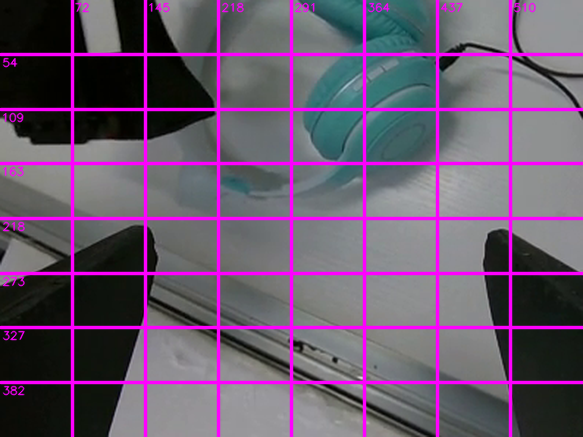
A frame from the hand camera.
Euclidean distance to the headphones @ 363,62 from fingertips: 19.7 centimeters
